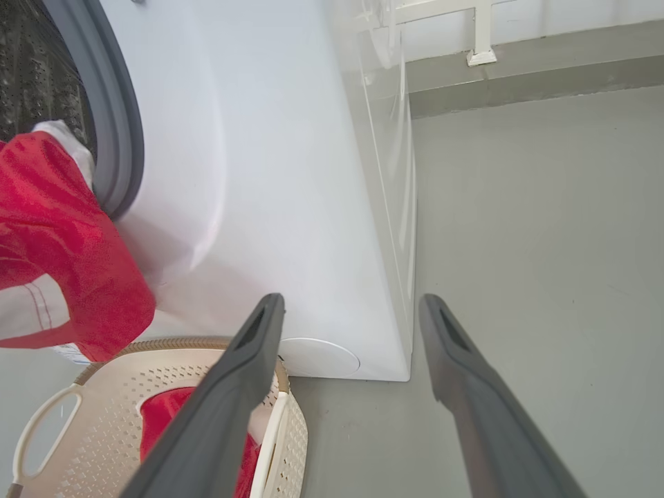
Query: camera to the surface at (x=261, y=380) distance pls
Result: 0.083 metres
Query: In this picture, how far from the camera is the surface at (x=308, y=369)?
Result: 0.443 metres
Query: How far away does the surface at (x=45, y=380) sit from the point where this was shot?
Result: 0.614 metres
Query: Out of the white railing at (x=479, y=27) and the surface at (x=103, y=210), which one is the farther away?
Result: the white railing at (x=479, y=27)
Query: Give me the depth of the surface at (x=636, y=57).
Result: 0.711 metres
Query: is the surface at (x=142, y=381) further away than 0.3 metres from cam
Return a boolean.
Result: true
Query: Depth reading at the surface at (x=305, y=185)?
Result: 0.221 metres
Query: In three-dimensional space, how far apart are the surface at (x=45, y=380) and the white railing at (x=479, y=27)?
Result: 1.215 metres
